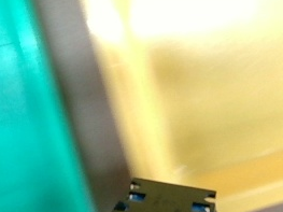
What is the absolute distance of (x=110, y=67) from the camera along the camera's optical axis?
244mm

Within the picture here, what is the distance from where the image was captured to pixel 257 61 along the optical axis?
10.52 inches

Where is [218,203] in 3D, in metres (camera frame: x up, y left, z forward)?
(-0.061, -0.049, 0.257)

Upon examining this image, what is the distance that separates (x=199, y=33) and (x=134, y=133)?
0.077 m

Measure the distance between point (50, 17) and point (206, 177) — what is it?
14.1 centimetres

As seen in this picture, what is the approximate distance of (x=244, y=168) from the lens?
0.273 m

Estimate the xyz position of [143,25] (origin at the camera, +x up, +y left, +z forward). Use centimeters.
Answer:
(5.0, -0.2, 26.3)

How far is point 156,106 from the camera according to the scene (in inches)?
10.54

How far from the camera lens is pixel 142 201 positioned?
14.4 centimetres

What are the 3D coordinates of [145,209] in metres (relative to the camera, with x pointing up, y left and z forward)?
(-0.035, -0.002, 0.139)

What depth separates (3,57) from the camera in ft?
0.880

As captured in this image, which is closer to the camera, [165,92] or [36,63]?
[36,63]

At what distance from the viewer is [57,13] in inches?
10.39

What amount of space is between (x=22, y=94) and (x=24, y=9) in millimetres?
55

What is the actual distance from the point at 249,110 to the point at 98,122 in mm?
99

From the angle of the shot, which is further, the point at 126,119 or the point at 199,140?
the point at 199,140

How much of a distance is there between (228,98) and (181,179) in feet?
0.203

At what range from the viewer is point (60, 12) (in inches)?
10.38

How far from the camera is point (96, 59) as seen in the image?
26.7 cm
